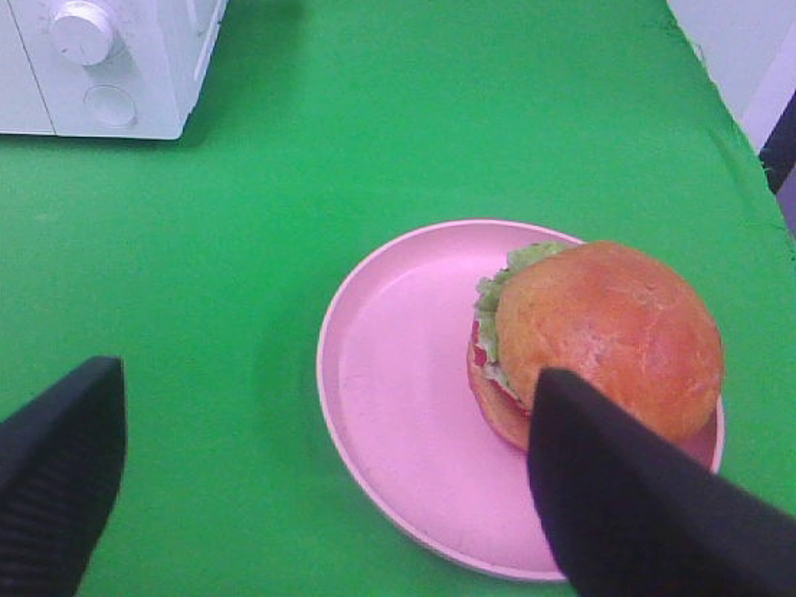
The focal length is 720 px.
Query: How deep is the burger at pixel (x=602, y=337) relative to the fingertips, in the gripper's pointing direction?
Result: roughly 17.1 centimeters
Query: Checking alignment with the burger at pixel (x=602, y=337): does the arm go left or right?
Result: right
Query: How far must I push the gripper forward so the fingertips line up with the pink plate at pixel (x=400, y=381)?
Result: roughly 23.6 centimeters
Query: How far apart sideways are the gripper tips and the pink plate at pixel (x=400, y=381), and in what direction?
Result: 4.1 centimeters to the right
